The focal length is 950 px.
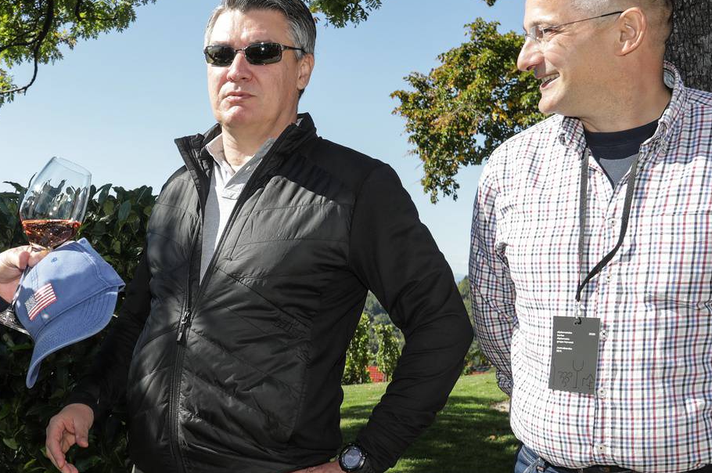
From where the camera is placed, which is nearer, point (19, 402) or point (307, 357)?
point (307, 357)

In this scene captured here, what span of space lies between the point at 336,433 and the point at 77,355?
157cm

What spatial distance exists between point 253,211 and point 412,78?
21390mm

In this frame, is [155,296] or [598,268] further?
[155,296]

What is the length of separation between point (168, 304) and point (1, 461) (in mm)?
1744

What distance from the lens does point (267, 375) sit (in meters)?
2.51

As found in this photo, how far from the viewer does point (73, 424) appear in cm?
278

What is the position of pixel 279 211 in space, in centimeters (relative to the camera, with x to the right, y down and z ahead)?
(-21, -7, 264)

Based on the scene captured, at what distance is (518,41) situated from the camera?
20.6 m

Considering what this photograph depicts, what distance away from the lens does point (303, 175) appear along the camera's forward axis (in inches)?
106

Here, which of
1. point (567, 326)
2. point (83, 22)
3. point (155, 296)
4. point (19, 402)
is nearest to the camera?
point (567, 326)

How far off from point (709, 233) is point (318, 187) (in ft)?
3.25

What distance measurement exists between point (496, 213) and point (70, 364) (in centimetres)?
199

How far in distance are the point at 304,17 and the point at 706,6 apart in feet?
5.42

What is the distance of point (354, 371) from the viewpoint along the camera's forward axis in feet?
72.1

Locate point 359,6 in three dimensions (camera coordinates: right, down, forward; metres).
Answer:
(0.01, -2.54, 10.96)

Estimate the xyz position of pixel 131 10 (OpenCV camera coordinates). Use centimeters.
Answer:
(-281, -280, 1187)

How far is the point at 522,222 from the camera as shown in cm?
253

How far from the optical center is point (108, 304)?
7.78 ft

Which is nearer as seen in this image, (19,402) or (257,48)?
(257,48)

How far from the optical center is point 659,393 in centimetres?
224

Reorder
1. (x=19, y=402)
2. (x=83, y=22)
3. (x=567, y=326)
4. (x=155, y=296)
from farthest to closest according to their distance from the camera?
(x=83, y=22), (x=19, y=402), (x=155, y=296), (x=567, y=326)

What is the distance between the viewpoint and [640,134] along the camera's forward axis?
2.50 meters
